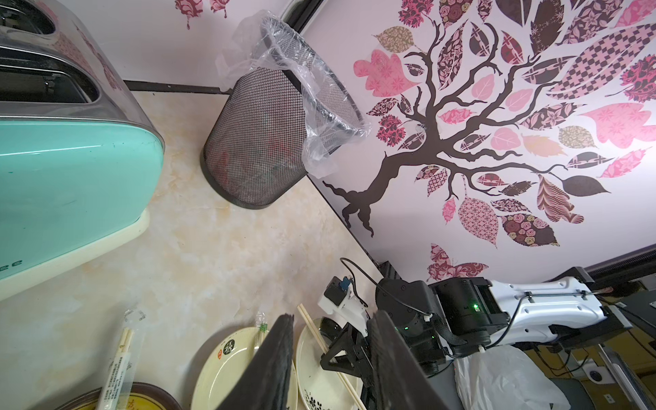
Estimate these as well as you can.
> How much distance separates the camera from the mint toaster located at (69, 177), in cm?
16.8 centimeters.
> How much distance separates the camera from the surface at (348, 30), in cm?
63.6 centimeters.
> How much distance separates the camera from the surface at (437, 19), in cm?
56.0 centimeters.
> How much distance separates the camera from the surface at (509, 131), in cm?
58.8 centimeters.
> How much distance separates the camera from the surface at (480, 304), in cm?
33.3 centimeters.
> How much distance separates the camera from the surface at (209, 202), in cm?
43.2 centimeters.
